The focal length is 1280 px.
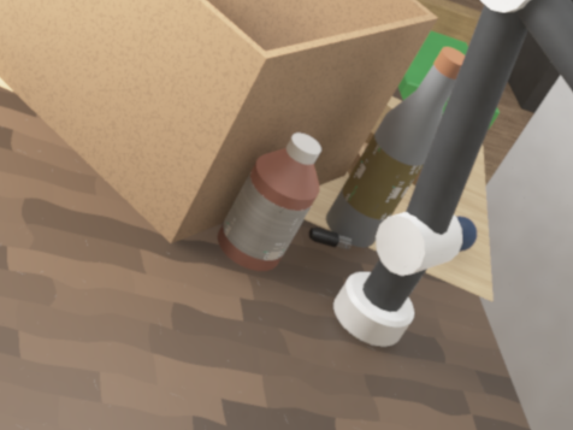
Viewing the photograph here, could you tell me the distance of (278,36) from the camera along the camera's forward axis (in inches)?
56.95

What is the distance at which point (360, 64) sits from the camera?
1260mm

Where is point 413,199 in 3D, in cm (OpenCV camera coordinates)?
(11.6, -1.4, 117.1)

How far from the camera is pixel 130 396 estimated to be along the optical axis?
104.1 cm

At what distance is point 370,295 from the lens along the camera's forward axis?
1.220 meters

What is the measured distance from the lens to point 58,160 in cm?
123.8

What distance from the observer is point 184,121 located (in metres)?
1.169

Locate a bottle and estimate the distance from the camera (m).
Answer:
(394, 155), 1.283 m

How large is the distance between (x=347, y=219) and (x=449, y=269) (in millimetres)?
141

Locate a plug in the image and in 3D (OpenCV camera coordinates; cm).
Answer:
(329,237), at (4.4, 2.4, 131.9)

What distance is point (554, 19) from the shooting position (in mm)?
1044

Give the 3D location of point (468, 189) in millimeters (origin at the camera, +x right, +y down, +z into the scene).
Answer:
(222, -31, 1551)

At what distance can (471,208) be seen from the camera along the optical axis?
1.517 m

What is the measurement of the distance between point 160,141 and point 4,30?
218 millimetres
